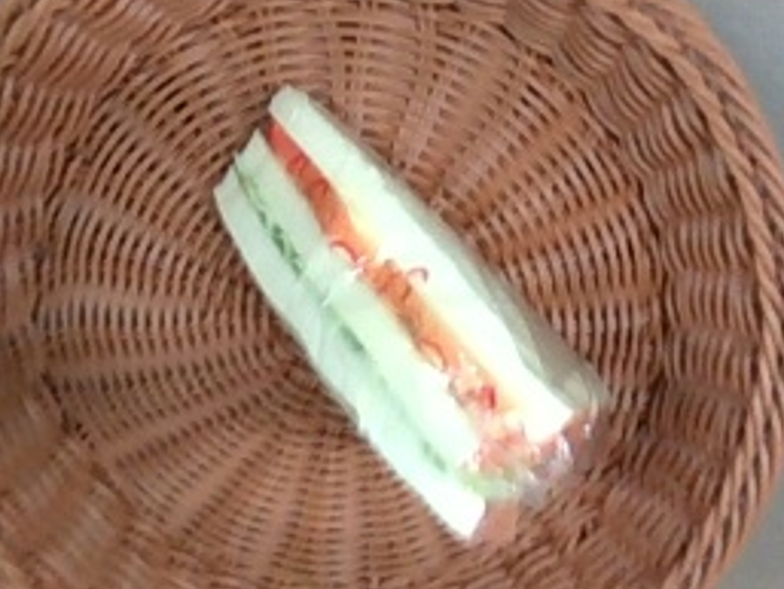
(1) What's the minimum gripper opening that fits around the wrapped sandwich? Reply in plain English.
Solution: It measures about 56 mm.
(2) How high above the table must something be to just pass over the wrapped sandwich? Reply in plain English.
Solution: Its top is 134 mm up.
